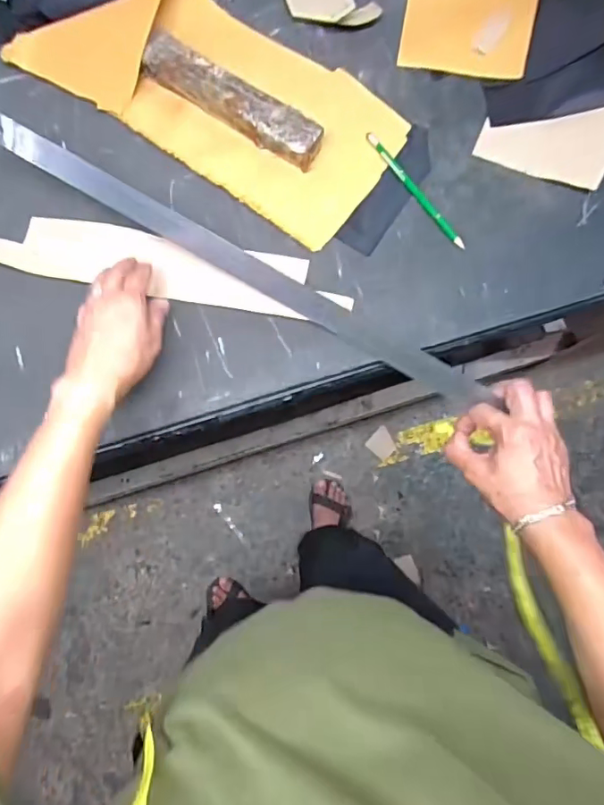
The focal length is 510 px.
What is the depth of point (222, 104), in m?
0.554
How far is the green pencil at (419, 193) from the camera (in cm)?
54.9
